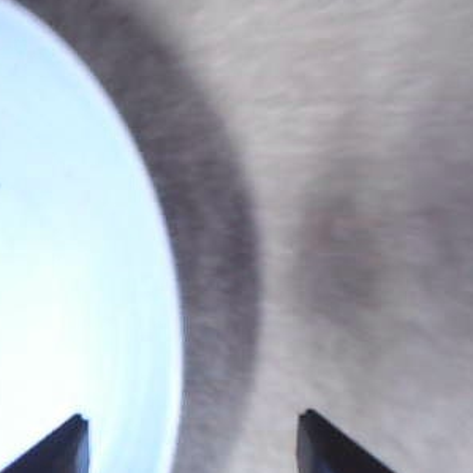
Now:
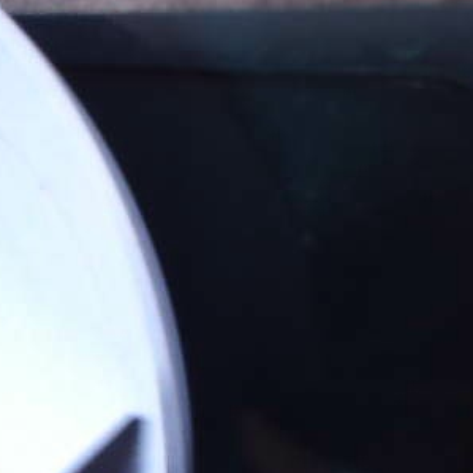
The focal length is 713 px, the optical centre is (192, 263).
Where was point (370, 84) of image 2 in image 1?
out of view
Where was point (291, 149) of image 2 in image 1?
out of view
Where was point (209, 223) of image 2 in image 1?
out of view
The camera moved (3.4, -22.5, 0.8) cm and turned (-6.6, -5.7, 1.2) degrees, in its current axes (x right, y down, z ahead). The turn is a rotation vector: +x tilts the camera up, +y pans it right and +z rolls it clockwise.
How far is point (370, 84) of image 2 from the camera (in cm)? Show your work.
In image 1: out of view, so can't triangulate
Estimated depth: about 10.8 cm
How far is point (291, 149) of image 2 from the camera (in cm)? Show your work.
In image 1: out of view, so can't triangulate
Estimated depth: about 11.8 cm
